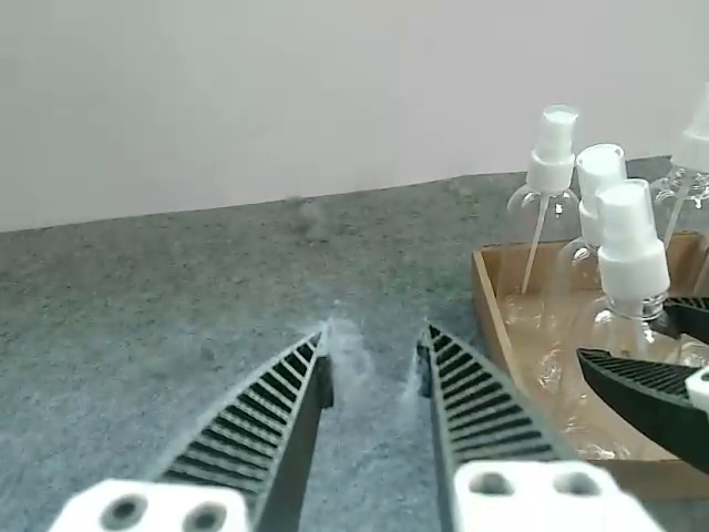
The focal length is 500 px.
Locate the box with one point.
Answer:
(493, 299)

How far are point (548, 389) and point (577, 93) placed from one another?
0.927 ft

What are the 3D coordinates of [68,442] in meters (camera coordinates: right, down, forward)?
(-0.164, 0.102, 0.290)

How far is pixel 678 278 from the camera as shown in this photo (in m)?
0.339

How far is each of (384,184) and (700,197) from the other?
0.270 meters

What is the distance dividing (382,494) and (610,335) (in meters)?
0.132

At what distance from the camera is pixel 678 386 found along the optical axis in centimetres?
15.6

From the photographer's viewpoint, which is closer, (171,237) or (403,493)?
(403,493)

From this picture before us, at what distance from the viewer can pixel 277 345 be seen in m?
0.335

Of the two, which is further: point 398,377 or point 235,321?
point 235,321

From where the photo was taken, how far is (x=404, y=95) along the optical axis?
16.99 inches

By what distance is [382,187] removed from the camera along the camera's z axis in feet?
1.587

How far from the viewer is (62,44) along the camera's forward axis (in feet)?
1.274

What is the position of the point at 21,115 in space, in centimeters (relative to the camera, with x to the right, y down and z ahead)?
(-27.8, -12.6, 42.0)

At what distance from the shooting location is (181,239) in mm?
444

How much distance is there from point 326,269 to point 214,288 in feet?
0.287

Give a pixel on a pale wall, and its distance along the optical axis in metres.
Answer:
(277, 89), 0.421 metres

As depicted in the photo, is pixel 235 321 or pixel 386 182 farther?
pixel 386 182

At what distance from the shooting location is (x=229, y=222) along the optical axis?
460 millimetres
